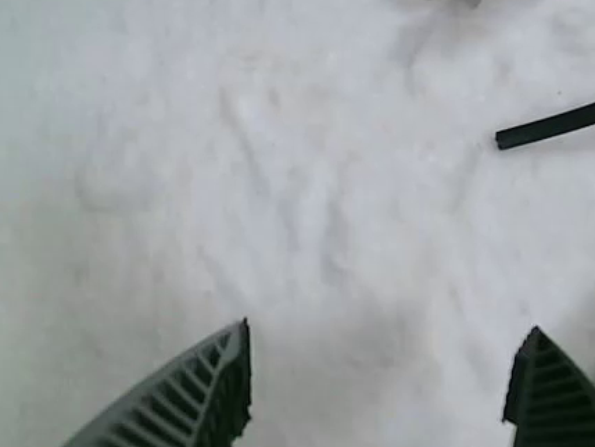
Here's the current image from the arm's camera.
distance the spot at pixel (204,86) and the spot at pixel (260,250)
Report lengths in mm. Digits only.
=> 50
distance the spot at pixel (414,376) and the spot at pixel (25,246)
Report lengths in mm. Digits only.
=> 113
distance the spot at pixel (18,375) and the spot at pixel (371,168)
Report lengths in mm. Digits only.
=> 110
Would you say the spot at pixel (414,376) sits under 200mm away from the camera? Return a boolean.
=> true
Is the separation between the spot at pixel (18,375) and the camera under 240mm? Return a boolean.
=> true
